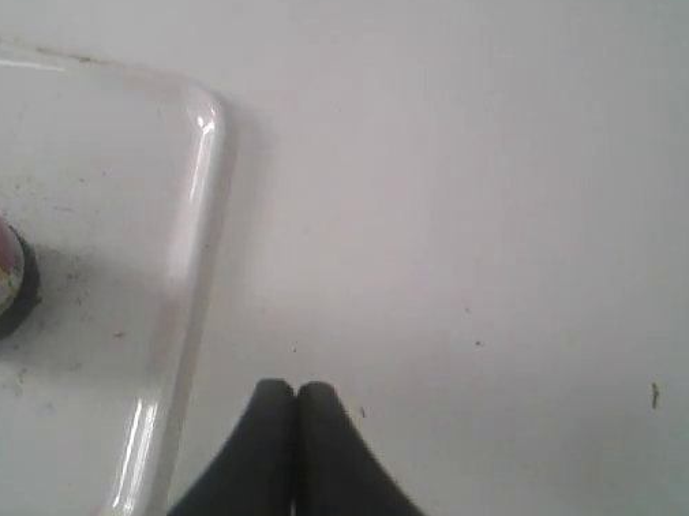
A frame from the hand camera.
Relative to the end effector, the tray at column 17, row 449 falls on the left.
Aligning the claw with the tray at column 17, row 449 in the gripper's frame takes 0.135 m to the left and 0.134 m down.
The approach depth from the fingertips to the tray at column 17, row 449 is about 0.181 m.
